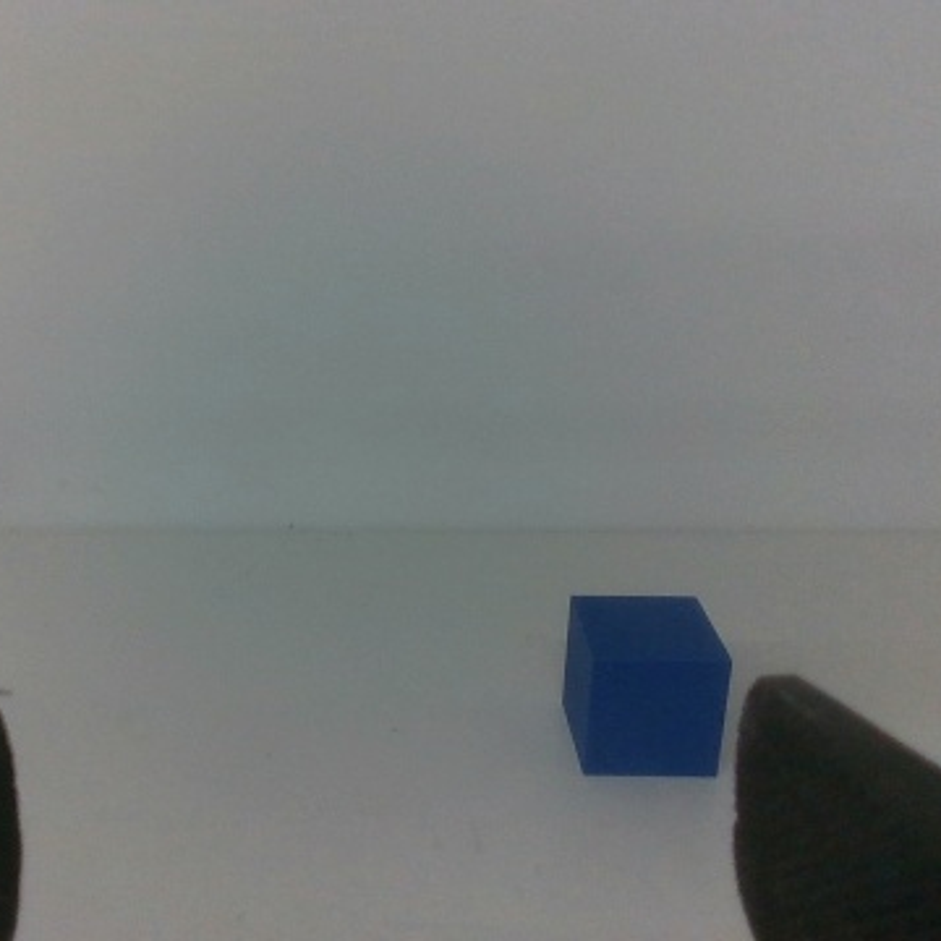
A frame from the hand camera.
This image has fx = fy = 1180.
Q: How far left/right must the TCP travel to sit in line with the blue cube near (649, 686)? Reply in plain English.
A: The lateral shift required before the jaws line up with the blue cube near (649, 686) is 11.1 cm right.
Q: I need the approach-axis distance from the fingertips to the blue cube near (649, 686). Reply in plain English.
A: The forward distance from the fingertips along the tool axis to the blue cube near (649, 686) is 27.8 cm.
